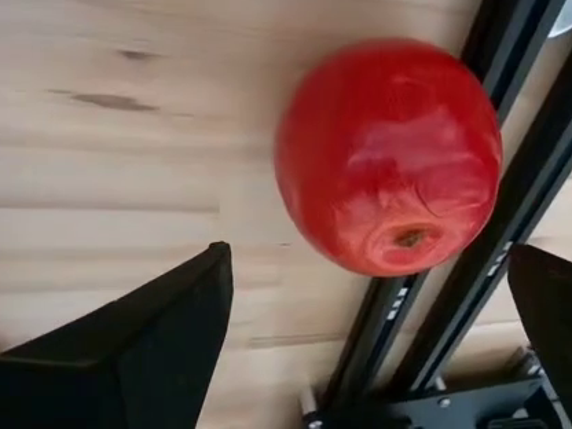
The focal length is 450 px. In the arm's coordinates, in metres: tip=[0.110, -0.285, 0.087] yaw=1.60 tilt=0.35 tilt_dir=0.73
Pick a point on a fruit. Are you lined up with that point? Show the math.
Fruit: at (389, 140)
Where the gripper would land: (352, 196)
Error right in the picture ≈ 0.011 m
Error up in the picture ≈ 0.016 m
Picture right, in the arm's axes = (cos(yaw), sin(yaw)) = (cos(1.60), sin(1.60)) = (-0.029, 1.000)
Picture up, in the arm's axes = (-sin(yaw), cos(yaw)) = (-1.000, -0.029)
Move = error right × picture right + error up × picture up = 0.011 × (-0.029, 1.000) + 0.016 × (-1.000, -0.029) = (-0.016, 0.011) m
New position = tip + move = (0.110, -0.285) + (-0.016, 0.011) = (0.094, -0.274) m
Length of the move = √((-0.016)² + 0.011²) = 0.019 m
Lined up (within 0.02 m)? 0.019 < 0.02, so yes
